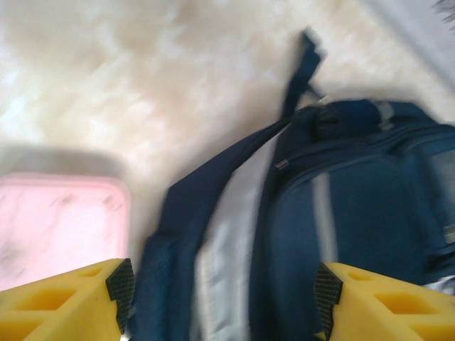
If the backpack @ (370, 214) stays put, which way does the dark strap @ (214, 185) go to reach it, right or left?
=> right
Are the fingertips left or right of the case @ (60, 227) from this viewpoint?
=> right
